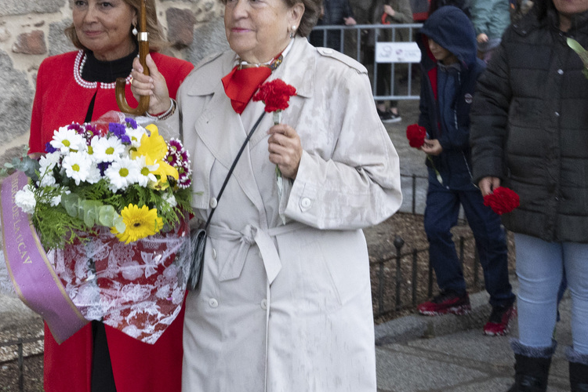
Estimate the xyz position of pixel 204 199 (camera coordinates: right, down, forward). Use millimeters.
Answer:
(-254, 10, 2779)

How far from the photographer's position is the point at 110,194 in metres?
2.57

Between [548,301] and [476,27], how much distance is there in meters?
6.85

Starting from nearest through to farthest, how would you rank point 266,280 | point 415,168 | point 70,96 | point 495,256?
1. point 266,280
2. point 70,96
3. point 495,256
4. point 415,168

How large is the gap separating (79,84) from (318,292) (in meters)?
1.14

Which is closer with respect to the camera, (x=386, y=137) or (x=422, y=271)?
(x=386, y=137)

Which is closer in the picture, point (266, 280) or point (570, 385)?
point (266, 280)

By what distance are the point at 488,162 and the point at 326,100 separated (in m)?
1.69

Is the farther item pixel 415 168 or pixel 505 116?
pixel 415 168

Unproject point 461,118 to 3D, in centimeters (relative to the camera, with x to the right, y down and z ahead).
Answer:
(93, -43, 545)

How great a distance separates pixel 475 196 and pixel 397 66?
26.0 ft

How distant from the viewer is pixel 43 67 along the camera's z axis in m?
3.40

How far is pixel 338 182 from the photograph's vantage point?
2666 millimetres

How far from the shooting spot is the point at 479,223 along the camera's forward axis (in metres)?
5.54

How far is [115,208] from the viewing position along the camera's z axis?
255 cm

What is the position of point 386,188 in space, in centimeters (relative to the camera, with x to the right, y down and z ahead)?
(26, -2, 277)

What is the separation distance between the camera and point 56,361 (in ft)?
10.5

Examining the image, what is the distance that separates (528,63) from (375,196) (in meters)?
1.76

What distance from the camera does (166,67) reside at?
10.8 ft

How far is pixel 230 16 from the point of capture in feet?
9.15

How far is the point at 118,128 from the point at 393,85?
30.7ft

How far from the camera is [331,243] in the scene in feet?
9.13

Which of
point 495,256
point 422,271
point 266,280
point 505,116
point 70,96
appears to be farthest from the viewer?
point 422,271
